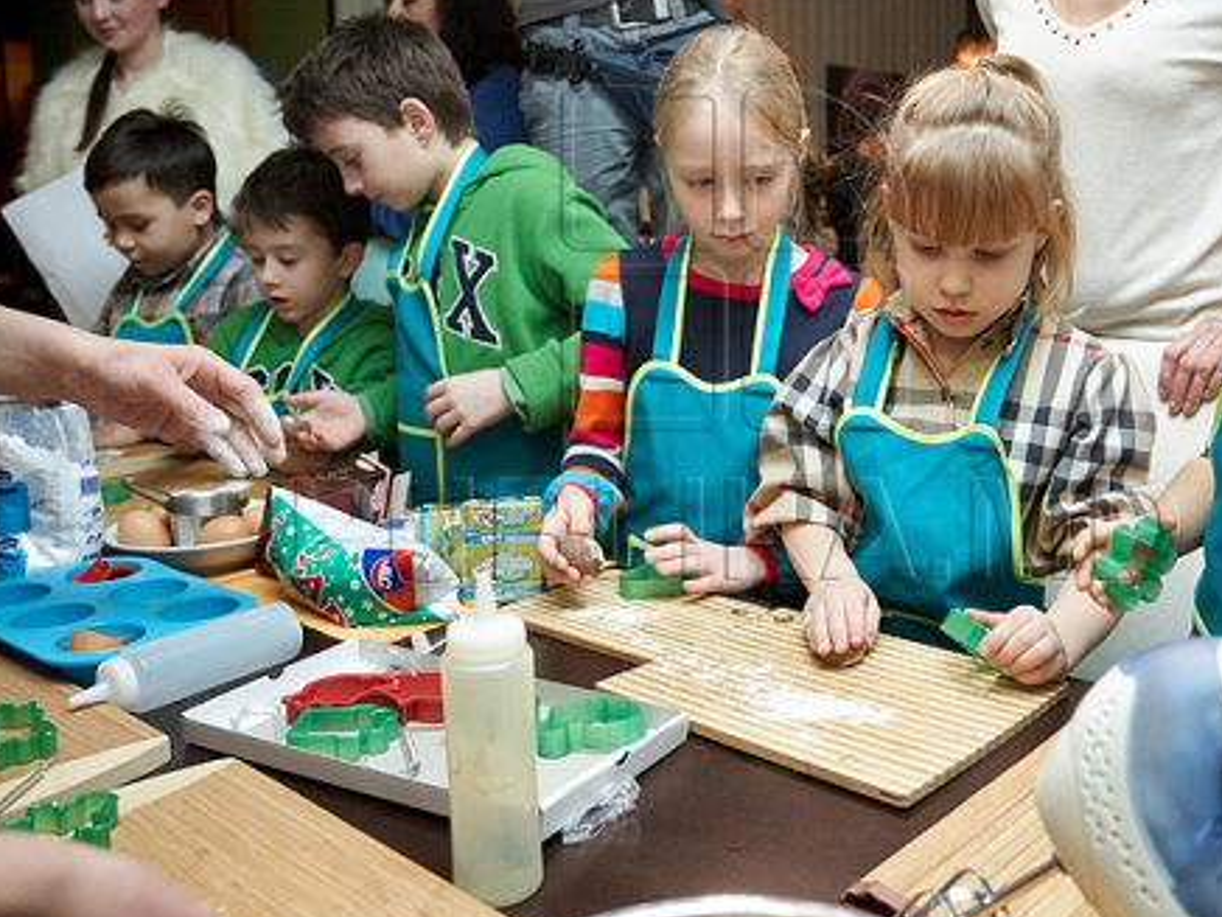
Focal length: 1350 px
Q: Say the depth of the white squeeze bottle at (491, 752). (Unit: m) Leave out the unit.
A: 0.670
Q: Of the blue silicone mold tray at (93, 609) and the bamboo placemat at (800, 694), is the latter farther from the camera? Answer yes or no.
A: no
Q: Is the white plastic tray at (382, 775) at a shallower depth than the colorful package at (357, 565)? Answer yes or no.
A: yes
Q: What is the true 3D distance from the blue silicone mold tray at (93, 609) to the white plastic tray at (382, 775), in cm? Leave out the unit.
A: 43.2
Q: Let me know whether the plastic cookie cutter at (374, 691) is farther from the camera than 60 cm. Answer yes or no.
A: yes
